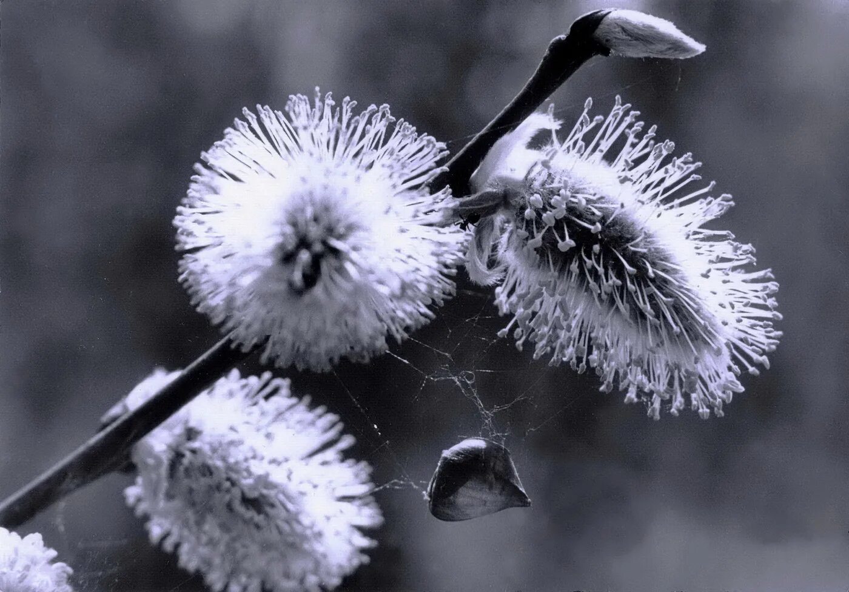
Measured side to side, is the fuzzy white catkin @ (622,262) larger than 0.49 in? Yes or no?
yes
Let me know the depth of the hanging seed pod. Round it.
4 in
